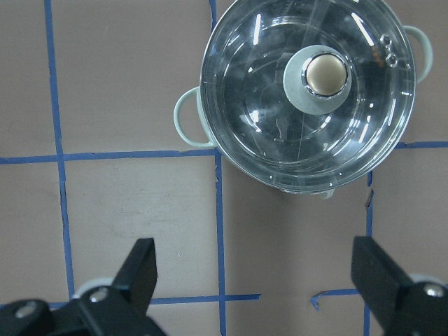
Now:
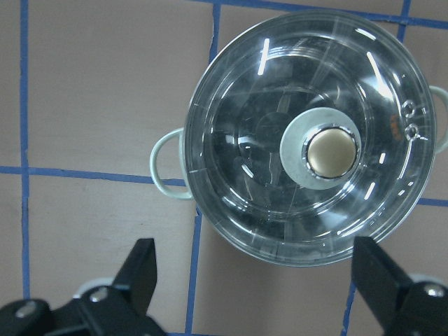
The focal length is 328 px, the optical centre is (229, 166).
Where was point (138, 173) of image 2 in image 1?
[161, 148]
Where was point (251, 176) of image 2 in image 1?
[261, 133]
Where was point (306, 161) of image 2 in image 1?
[306, 86]
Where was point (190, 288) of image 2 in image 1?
[219, 250]
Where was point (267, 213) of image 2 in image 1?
[278, 163]
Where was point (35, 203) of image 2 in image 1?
[71, 186]
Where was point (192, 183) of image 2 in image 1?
[212, 130]
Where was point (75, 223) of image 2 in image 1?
[109, 201]
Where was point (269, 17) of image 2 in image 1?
out of view
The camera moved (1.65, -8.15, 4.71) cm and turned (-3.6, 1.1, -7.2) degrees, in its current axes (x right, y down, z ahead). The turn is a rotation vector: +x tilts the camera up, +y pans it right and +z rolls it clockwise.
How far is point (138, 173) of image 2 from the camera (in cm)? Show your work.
In image 1: (161, 148)
Lens distortion: small
With the camera's turn undone = (161, 148) rotated by (3.6, -1.1, 7.2) degrees = (158, 118)
Disparity in y = 118 - 173 = -55 px
Pixels from centre = 118 - 166 = -48 px
Depth = (focal length · move down - pixels from centre · move ahead) / disparity = (328 · (-8.15) - (-48) · 4.71) / (-55) = (-2673.2 - (-226.08)) / (-55) = -2447.12 / (-55) = 44.5 cm
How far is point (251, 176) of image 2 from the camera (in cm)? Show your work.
In image 1: (261, 133)
Lens distortion: small
With the camera's turn undone = (261, 133) rotated by (3.6, -1.1, 7.2) degrees = (260, 116)
Disparity in y = 116 - 176 = -60 px
Pixels from centre = 116 - 166 = -50 px
Depth = (focal length · move down - pixels from centre · move ahead) / disparity = (328 · (-8.15) - (-50) · 4.71) / (-60) = (-2673.2 - (-235.5)) / (-60) = -2437.7 / (-60) = 40.6 cm
